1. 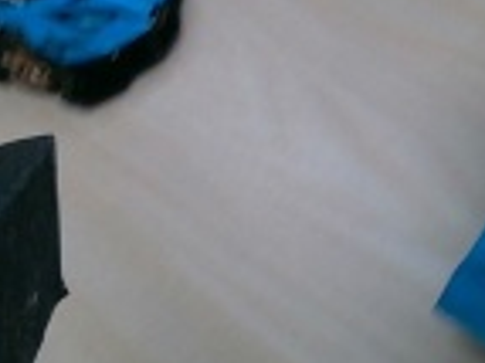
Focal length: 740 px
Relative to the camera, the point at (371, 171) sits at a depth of 208 millimetres.
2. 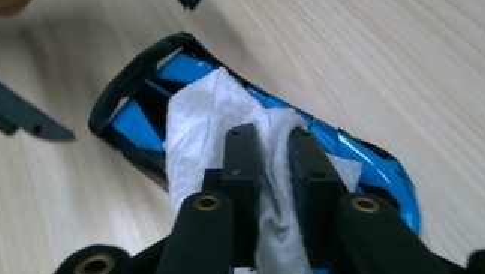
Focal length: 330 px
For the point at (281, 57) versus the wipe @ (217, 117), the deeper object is the point at (281, 57).
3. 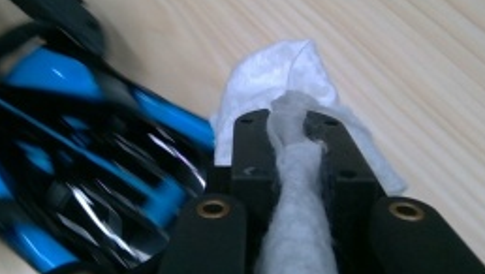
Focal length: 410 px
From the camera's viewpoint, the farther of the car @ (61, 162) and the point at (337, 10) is the point at (337, 10).
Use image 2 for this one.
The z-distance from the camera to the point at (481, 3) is 199 millimetres.
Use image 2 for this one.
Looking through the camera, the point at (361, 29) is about 198 millimetres away.
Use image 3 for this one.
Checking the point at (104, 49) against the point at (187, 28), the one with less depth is the point at (104, 49).
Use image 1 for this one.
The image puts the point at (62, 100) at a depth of 227 millimetres.
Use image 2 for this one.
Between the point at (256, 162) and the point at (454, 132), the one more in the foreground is the point at (256, 162).
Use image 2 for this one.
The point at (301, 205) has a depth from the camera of 74 millimetres.
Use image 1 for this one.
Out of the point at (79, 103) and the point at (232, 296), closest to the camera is the point at (232, 296).
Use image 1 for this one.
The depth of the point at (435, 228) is 196 millimetres.
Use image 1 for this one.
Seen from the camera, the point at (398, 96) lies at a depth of 222 millimetres.
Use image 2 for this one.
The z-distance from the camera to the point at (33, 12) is 232 millimetres.
